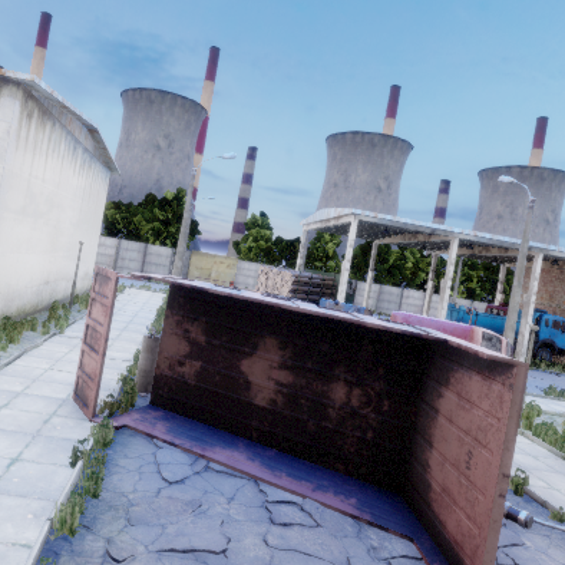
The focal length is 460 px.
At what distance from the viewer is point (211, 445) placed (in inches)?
356

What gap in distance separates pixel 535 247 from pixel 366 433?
2913 centimetres

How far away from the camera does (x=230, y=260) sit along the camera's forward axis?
55774 millimetres

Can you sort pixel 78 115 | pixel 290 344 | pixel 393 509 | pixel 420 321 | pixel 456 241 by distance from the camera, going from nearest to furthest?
pixel 393 509
pixel 290 344
pixel 420 321
pixel 78 115
pixel 456 241

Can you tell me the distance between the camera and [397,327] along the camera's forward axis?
25.3ft

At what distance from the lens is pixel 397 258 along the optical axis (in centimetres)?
6362

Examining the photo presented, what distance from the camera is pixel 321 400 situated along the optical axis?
9.29 m

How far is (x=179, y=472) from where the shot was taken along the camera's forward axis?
7.87 m

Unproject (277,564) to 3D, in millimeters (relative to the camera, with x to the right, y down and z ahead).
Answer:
(-111, 3582, 6138)

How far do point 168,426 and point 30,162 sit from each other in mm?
10949

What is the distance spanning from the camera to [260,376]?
9683 mm

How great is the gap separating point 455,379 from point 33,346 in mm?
11664

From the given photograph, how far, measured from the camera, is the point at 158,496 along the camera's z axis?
23.1ft

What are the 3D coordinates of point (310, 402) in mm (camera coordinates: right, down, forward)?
(487, 2333, 9361)

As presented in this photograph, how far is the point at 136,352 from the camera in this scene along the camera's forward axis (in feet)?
49.3

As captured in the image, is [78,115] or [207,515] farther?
[78,115]

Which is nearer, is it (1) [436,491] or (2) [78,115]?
(1) [436,491]

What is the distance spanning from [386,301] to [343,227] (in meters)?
21.7

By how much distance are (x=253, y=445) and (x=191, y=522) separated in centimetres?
300

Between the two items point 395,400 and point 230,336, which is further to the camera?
point 230,336

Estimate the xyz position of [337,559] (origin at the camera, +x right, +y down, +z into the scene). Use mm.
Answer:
(686, 3709, 6572)

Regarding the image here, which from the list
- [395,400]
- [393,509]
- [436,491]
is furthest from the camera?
[395,400]

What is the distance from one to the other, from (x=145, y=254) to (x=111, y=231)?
628cm
